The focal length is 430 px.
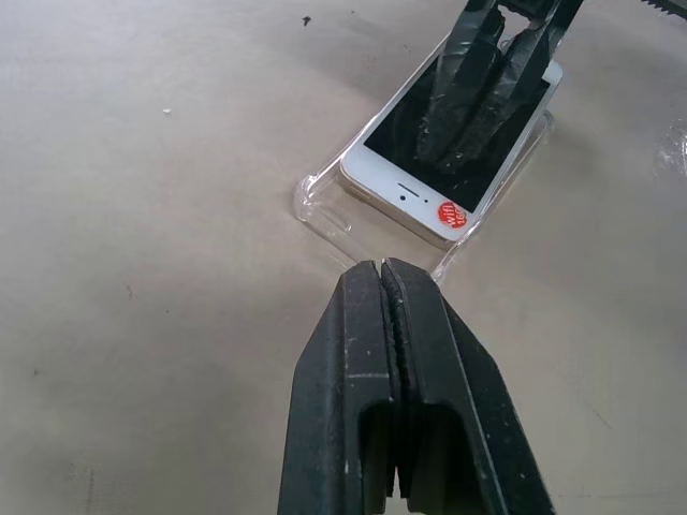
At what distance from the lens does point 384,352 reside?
6.4 cm

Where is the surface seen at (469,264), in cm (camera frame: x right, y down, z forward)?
(4.4, 0.2, 14.9)

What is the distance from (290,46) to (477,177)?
0.338 feet

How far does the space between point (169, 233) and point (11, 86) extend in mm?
91

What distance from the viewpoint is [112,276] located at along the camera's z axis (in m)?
0.126

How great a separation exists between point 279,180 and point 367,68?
76 mm

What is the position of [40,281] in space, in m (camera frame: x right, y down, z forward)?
(-0.089, 0.007, 0.123)

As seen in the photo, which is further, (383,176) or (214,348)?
(383,176)

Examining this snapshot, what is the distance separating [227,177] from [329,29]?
0.327ft

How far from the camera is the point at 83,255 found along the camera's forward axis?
0.128 metres

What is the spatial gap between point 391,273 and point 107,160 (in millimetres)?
117

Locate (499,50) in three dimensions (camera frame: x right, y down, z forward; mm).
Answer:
(55, -74, 149)

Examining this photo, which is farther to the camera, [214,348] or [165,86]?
[165,86]

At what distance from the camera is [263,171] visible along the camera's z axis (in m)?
0.154

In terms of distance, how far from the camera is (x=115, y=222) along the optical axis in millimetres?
135

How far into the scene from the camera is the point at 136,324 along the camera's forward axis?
12.0 centimetres

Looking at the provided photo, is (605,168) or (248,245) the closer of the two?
(248,245)

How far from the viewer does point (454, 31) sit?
0.152 meters

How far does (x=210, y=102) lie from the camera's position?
166 millimetres

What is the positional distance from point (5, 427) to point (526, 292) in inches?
6.18

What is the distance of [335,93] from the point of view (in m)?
0.179
